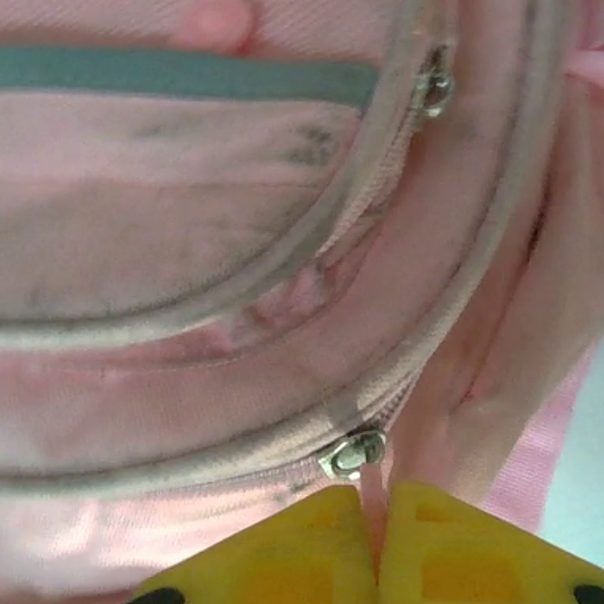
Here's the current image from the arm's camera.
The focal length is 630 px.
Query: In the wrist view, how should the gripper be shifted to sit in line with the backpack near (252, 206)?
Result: left by 25 mm, up by 28 mm
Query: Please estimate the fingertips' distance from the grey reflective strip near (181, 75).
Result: 108 mm
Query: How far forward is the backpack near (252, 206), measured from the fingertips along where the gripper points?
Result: 61 mm
